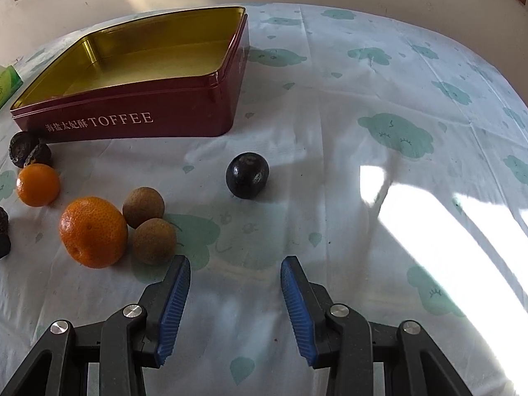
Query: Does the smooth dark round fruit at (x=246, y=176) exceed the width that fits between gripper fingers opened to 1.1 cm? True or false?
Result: true
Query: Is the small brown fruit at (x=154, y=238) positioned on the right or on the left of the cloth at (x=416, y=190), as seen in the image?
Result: left
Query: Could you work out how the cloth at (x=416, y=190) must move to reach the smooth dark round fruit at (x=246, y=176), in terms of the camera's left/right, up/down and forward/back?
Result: left: 11.9 cm / up: 0.6 cm / back: 0.4 cm
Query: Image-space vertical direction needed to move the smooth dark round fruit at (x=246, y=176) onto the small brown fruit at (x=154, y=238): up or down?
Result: down
